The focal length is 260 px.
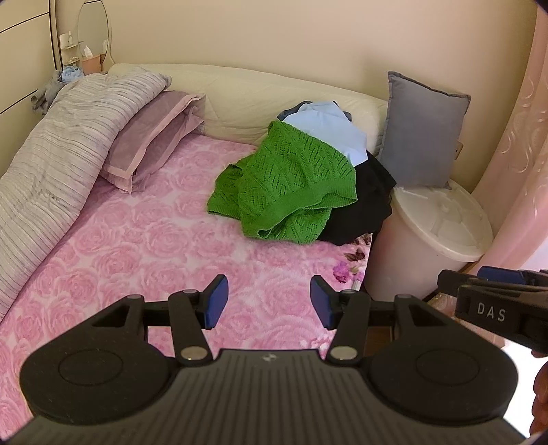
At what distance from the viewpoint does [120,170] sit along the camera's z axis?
0.725 metres

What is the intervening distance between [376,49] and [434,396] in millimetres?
1134

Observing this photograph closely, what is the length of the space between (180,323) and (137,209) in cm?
77.4

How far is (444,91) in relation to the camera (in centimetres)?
78.6

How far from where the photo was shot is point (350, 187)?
0.676 m

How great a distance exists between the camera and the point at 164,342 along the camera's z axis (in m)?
0.458

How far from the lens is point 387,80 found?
2.853 ft

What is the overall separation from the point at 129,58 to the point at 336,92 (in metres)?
1.250

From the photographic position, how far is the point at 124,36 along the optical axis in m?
1.063

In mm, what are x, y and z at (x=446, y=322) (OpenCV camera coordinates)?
(61, 36, 65)

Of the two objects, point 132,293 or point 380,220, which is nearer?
point 132,293

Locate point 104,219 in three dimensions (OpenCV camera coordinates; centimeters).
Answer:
(-52.7, 0.5, 69.5)

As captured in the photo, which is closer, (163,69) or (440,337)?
(440,337)

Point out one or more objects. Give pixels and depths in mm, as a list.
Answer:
- green knit sweater [288, 191]: 669 mm
- pink rose bedspread [137, 246]: 640 mm
- striped grey quilt [58, 147]: 648 mm
- light blue garment [329, 130]: 729 mm
- black garment [363, 205]: 704 mm
- purple pillow [151, 133]: 792 mm

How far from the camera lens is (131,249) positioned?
0.631 metres

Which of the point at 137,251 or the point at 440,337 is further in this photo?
the point at 137,251

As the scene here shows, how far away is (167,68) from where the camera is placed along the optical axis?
3.250 feet

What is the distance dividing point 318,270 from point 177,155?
0.699m
